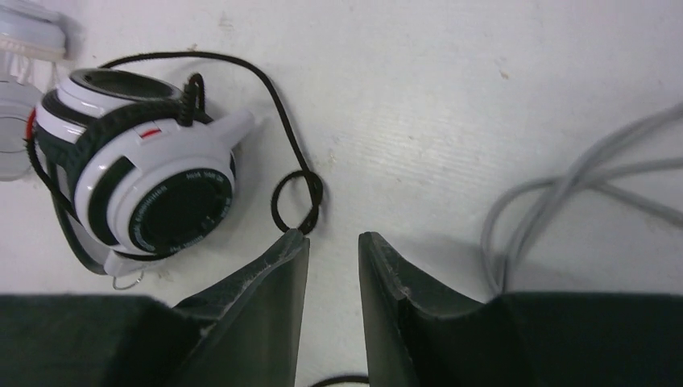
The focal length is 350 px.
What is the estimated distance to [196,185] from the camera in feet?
0.691

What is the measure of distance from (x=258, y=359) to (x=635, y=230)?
0.179 metres

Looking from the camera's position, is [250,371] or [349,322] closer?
[250,371]

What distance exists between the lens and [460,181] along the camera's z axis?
0.635 feet

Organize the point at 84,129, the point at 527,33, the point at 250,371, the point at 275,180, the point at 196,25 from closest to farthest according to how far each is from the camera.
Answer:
the point at 250,371 < the point at 527,33 < the point at 84,129 < the point at 275,180 < the point at 196,25

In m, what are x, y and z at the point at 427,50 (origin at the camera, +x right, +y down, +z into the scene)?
(0.051, -0.082, 0.201)

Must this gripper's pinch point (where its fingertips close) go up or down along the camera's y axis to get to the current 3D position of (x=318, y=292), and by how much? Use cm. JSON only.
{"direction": "down", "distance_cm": 4.8}

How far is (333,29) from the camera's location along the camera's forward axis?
8.96 inches

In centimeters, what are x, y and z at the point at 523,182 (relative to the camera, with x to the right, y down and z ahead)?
(9.5, -0.5, 17.9)

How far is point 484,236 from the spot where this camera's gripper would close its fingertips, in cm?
9.0

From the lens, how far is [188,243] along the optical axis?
0.234m

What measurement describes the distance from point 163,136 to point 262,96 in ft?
0.273

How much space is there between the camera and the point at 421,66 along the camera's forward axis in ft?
0.664

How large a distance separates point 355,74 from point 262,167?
0.305ft

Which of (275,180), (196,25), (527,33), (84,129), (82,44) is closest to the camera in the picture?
(527,33)

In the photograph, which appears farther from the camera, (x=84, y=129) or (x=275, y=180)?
(x=275, y=180)

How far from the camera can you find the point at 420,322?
1.71 inches

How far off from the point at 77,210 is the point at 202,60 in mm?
151

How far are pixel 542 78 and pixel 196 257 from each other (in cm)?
27.0

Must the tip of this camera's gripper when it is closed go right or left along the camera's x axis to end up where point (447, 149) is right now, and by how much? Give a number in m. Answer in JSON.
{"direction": "right", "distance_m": 0.064}

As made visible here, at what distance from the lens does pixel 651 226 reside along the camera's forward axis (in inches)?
6.15

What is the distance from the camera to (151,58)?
0.304 m

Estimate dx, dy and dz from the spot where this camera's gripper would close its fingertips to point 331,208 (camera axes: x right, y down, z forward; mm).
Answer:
(-2, -8, 80)

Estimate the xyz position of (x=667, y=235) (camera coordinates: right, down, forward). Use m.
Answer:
(0.146, 0.019, 0.154)

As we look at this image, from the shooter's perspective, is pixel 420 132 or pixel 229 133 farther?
pixel 229 133

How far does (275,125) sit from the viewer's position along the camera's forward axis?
249 millimetres

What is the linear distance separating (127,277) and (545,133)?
0.356 m
